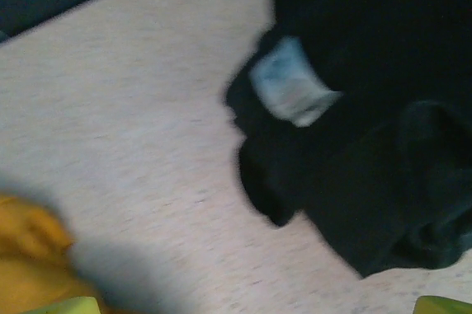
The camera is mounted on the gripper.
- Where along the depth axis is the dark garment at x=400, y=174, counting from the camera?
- Estimated at 0.160 metres.
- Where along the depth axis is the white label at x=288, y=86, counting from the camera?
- Estimated at 0.166 metres.
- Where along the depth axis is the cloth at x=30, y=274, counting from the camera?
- Estimated at 0.288 metres.
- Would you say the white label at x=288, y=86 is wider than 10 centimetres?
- No.
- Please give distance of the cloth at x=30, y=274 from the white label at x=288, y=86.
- About 0.281 metres.
